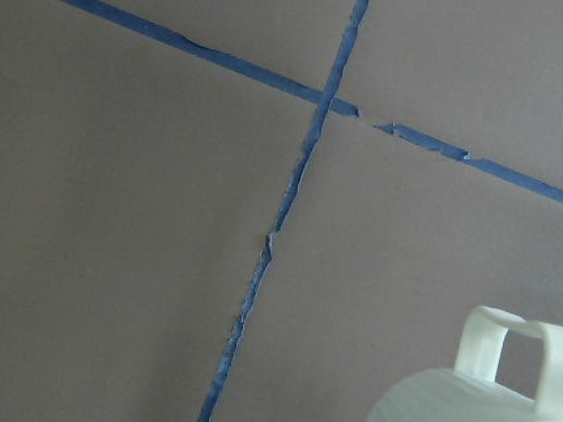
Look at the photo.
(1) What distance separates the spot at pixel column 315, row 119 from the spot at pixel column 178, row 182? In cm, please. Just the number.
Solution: 10.8
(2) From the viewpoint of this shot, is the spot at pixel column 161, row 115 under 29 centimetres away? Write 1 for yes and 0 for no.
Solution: 0
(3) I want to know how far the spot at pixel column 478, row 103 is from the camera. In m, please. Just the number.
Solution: 0.464
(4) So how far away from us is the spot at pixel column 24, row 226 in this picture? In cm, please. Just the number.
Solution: 41.2
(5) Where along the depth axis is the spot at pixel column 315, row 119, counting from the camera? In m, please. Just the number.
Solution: 0.440
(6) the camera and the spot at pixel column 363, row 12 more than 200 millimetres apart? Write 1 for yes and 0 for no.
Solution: 1
